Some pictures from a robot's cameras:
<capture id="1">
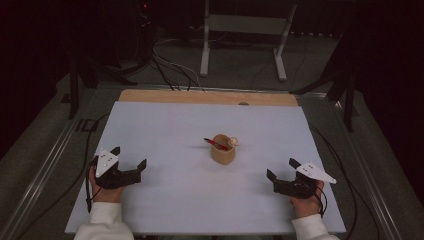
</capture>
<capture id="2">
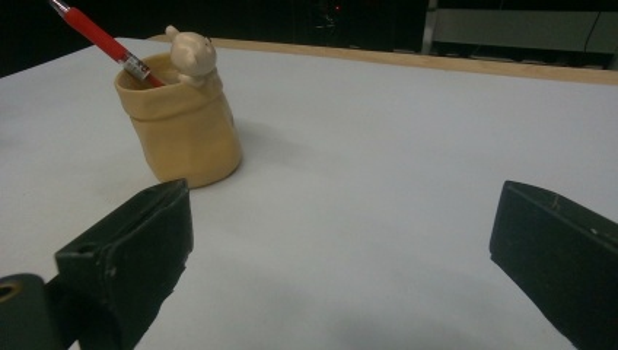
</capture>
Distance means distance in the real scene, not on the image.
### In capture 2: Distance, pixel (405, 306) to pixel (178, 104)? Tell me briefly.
Somewhere around 17.4 centimeters.

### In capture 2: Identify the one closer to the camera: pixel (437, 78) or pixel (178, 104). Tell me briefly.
The nearer one is pixel (178, 104).

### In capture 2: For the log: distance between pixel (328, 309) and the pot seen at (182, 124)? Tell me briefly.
Just about 14.3 centimeters.

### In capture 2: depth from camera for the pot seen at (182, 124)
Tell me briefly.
That's 20.5 centimeters.

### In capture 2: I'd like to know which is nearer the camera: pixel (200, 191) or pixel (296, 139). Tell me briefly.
Pixel (200, 191) is nearer the lens.

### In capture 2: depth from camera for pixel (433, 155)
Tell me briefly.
Maybe 24.5 centimeters.

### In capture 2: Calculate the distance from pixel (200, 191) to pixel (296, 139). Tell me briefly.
About 9.3 centimeters.

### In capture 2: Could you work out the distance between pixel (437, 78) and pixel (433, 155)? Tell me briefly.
approx 15.0 centimeters

